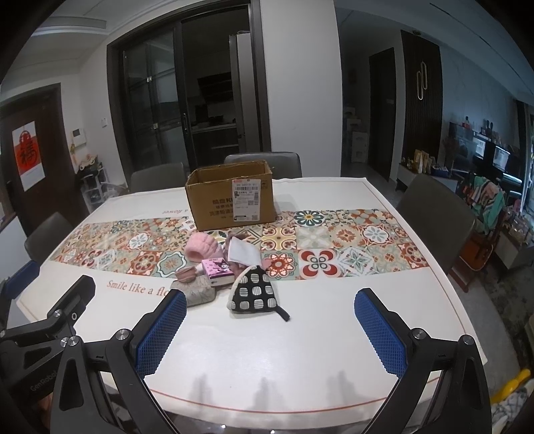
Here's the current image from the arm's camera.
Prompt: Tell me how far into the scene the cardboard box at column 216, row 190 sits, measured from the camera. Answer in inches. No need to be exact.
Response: 20 inches

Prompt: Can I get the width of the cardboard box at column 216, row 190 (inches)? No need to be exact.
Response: 9 inches

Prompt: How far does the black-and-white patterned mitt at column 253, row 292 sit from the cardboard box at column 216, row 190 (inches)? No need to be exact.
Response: 12 inches

